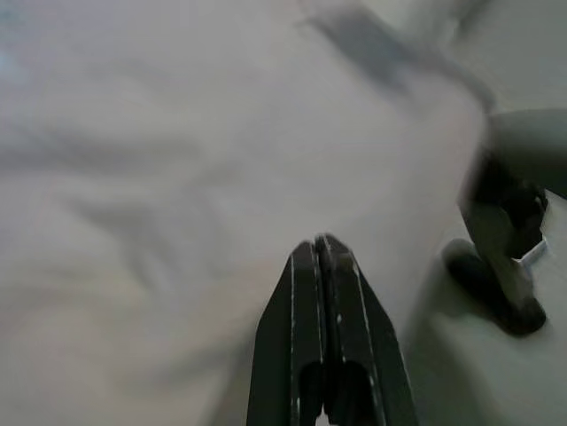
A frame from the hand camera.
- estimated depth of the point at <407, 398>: 0.061 meters
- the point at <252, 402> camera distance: 0.061 meters
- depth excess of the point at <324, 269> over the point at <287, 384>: 0.022 meters
